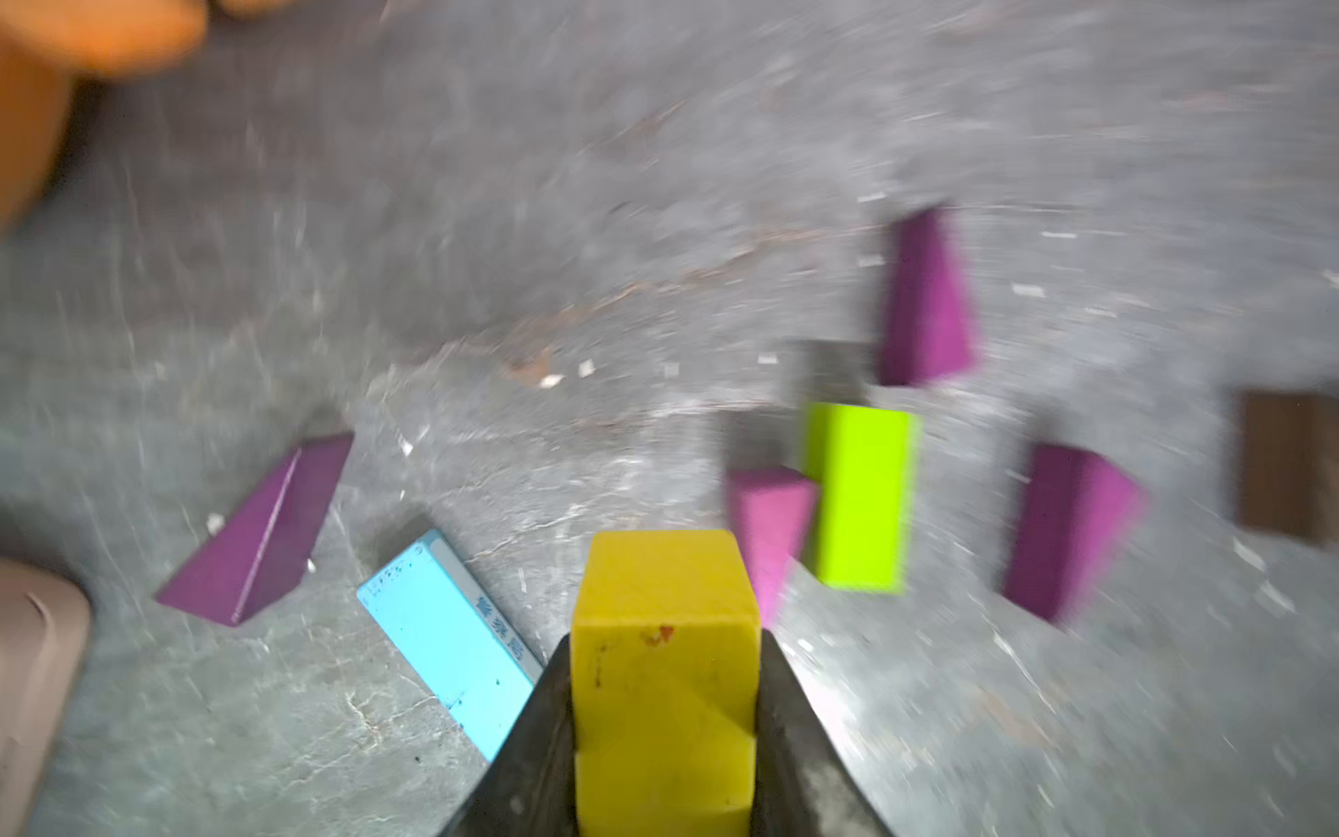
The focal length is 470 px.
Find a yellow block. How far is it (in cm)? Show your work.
Position in the image: (667, 629)
Edge pixels: (572, 683), (757, 683)
Size in the image = 757 - 572 = 185 px
Physical size ≈ 2.9 cm
Distance = focal length * physical size / size in the image = 470 * 2.9 / 185 = 7.4 cm
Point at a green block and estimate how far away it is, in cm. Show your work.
Position in the image: (862, 440)
Edge pixels: (848, 589), (865, 407)
Size in the image = sqrt((865 - 848)^2 + (589 - 407)^2) = 183 px
Physical size ≈ 6.0 cm
Distance = focal length * physical size / size in the image = 470 * 6.0 / 183 = 15.4 cm
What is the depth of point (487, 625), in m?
0.166
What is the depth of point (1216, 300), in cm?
20.9
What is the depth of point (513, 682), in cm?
16.7
